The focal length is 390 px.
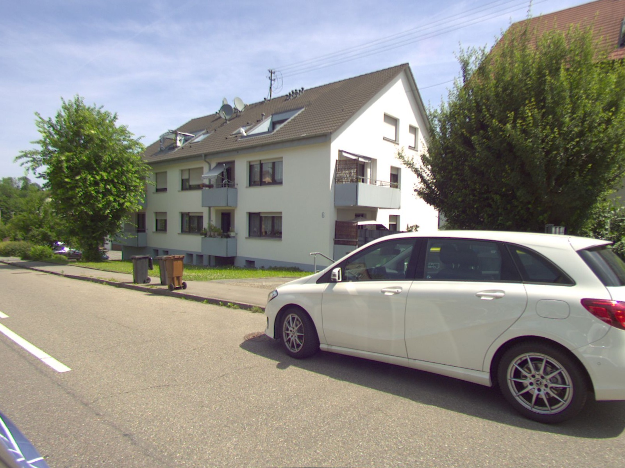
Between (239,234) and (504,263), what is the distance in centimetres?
1855

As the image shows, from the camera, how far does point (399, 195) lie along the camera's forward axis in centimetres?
1943

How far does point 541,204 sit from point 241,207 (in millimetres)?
15238

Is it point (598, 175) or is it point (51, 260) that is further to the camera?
point (51, 260)

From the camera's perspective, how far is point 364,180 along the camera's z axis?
1692 cm

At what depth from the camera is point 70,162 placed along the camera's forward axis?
21215 mm

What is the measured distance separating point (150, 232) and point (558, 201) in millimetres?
25403

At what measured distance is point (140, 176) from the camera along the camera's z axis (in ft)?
78.6

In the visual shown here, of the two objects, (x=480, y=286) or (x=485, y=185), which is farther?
(x=485, y=185)

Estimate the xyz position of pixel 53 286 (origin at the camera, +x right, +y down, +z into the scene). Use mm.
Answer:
(-9410, 1863, 14145)

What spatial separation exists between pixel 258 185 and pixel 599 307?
2019cm

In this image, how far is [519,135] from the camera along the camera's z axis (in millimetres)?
6895

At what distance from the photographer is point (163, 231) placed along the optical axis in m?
26.9

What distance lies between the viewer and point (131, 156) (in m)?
23.3

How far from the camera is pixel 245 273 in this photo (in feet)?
57.7

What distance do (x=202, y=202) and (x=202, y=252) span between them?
108 inches

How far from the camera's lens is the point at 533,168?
7.06m

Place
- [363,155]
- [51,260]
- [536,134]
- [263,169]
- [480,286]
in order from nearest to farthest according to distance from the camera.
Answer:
[480,286], [536,134], [363,155], [263,169], [51,260]

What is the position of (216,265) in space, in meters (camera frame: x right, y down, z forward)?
(-5.56, 1.80, 22.66)

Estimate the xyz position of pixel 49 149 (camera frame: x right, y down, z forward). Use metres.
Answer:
(-15.55, -4.86, 23.01)

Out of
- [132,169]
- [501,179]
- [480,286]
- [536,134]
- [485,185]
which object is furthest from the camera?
[132,169]

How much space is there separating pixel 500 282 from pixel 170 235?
24.6m

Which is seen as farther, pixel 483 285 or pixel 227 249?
pixel 227 249
